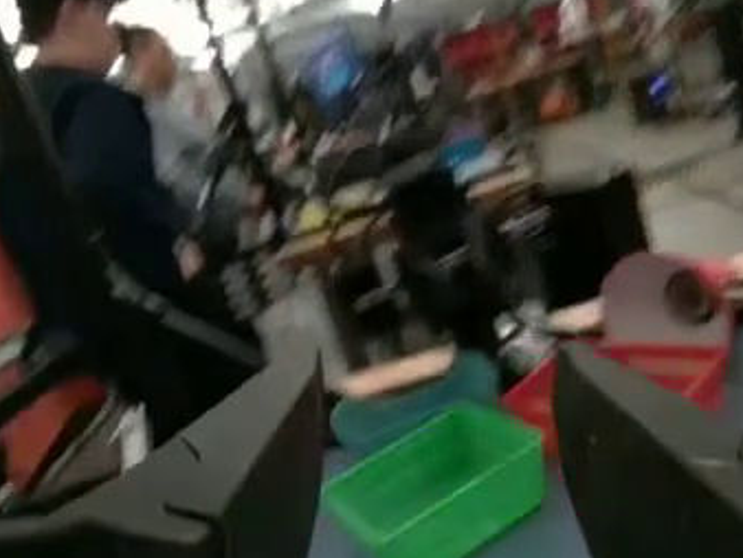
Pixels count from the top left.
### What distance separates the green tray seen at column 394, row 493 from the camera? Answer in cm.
62.4 cm

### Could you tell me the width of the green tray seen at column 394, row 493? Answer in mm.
160 mm

